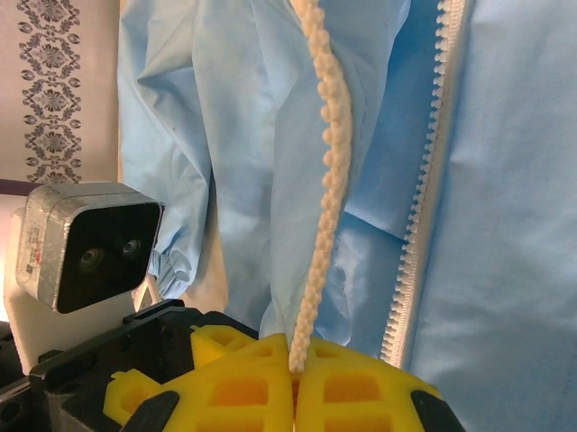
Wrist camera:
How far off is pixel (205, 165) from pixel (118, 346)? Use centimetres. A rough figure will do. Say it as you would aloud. Sixteen centimetres.
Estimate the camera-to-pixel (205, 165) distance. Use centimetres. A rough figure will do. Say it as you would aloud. Twenty-seven centimetres.
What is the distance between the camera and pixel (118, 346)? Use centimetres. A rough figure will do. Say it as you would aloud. Fifteen centimetres.
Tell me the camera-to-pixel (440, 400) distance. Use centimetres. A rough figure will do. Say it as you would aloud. Six centimetres.
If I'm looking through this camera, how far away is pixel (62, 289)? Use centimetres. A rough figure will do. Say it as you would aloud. Twelve centimetres.
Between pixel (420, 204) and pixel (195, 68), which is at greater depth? Pixel (195, 68).
